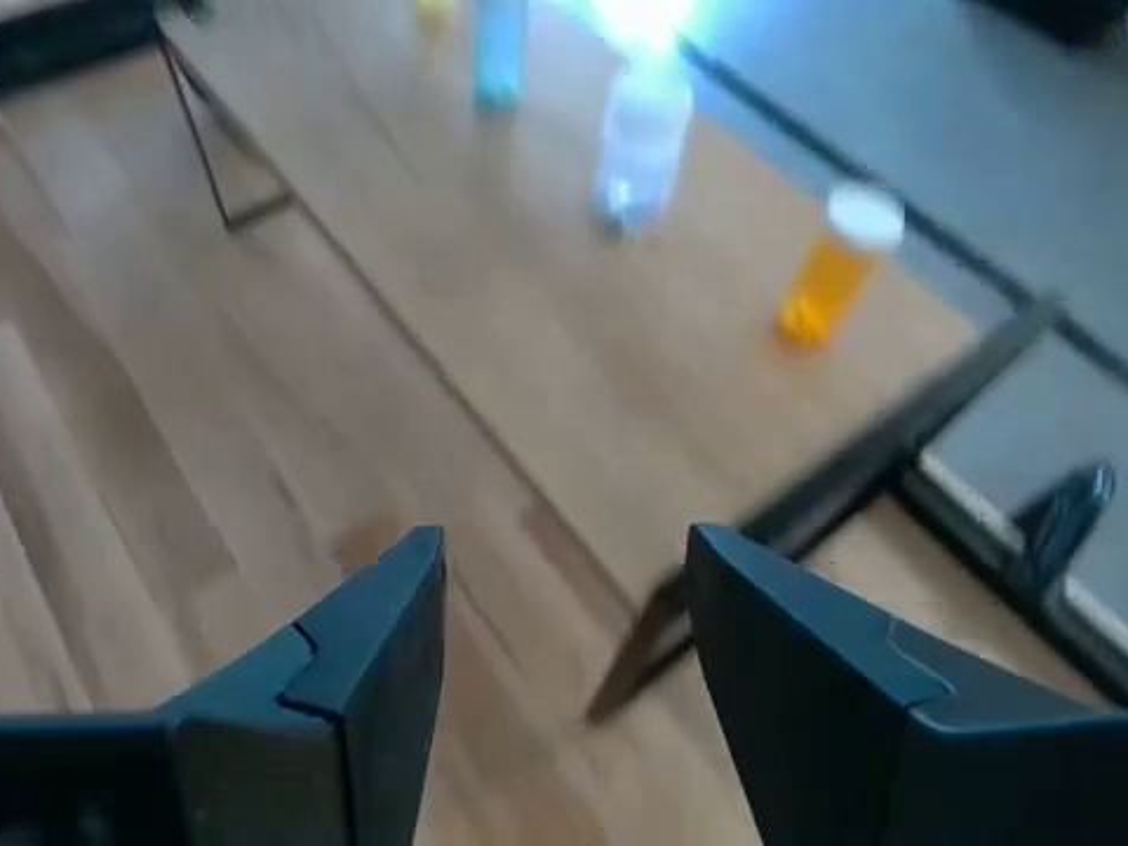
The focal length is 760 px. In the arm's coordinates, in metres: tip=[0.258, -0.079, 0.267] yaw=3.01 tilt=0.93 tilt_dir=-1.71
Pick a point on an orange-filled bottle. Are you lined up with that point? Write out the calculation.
Orange-filled bottle: at (858, 238)
Spot straight below the gripper: (520, 798)
Offset right in the image ≈ 0.108 m
Offset up in the image ≈ 0.147 m
Image right, in the arm's axes = (cos(yaw), sin(yaw)) = (cos(3.01), sin(3.01)) = (-0.991, 0.131)
Image up, in the arm's axes = (-sin(yaw), cos(yaw)) = (-0.131, -0.991)
Move = offset right × image right + offset up × image up = 0.108 × (-0.991, 0.131) + 0.147 × (-0.131, -0.991) = (-0.126, -0.132) m
New position = tip + move = (0.258, -0.079) + (-0.126, -0.132) = (0.132, -0.211) m
Distance to move = √((-0.126)² + (-0.132)²) = 0.182 m
Lined up (within 0.02 m)? 0.182 ≥ 0.02, so no
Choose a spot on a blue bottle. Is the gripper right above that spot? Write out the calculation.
Blue bottle: at (499, 71)
Spot straight below the gripper: (520, 798)
Offset right in the image ≈ -0.014 m
Offset up in the image ≈ 0.290 m
Image right, in the arm's axes = (cos(yaw), sin(yaw)) = (cos(3.01), sin(3.01)) = (-0.991, 0.131)
Image up, in the arm's axes = (-sin(yaw), cos(yaw)) = (-0.131, -0.991)
Move = offset right × image right + offset up × image up = -0.014 × (-0.991, 0.131) + 0.290 × (-0.131, -0.991) = (-0.024, -0.289) m
New position = tip + move = (0.258, -0.079) + (-0.024, -0.289) = (0.234, -0.368) m
Distance to move = √((-0.024)² + (-0.289)²) = 0.290 m
Lined up (within 0.02 m)? 0.290 ≥ 0.02, so no
